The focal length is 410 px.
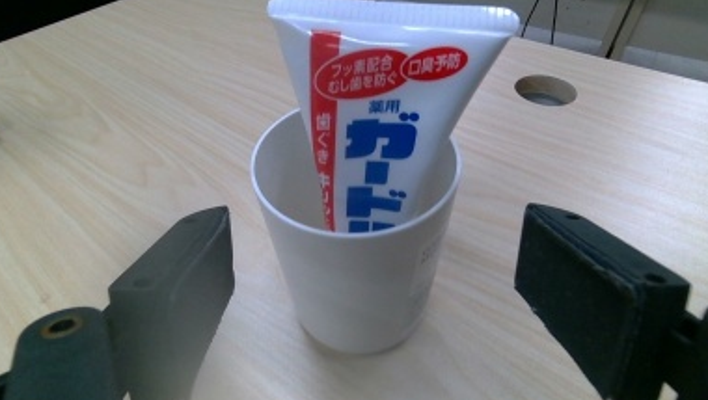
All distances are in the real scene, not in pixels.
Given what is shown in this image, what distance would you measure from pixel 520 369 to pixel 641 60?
4.606 ft

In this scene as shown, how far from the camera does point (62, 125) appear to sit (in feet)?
1.120

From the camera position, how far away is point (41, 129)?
0.340m

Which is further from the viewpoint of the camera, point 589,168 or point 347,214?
point 589,168

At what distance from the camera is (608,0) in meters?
1.195

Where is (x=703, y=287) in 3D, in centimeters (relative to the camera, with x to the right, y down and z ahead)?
(18.2, 4.6, 21.6)

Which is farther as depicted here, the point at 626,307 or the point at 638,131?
the point at 638,131

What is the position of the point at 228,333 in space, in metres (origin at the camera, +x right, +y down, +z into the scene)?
(-0.065, 0.069, 0.204)

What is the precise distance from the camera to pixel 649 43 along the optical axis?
47.46 inches

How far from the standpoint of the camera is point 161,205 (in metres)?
0.269

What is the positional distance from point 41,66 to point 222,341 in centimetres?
41.0

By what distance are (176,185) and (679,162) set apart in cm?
34.9

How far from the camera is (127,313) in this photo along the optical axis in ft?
0.207

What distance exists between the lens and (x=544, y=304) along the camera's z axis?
0.089 metres

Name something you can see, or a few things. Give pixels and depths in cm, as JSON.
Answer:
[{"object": "pale wooden table", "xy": [86, 149], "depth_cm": 31.6}, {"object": "white plastic cup", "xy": [356, 252], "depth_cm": 12.6}]

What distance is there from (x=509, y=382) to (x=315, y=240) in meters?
0.124

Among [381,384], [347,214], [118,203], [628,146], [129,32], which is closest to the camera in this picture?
[347,214]

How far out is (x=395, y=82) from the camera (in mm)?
106
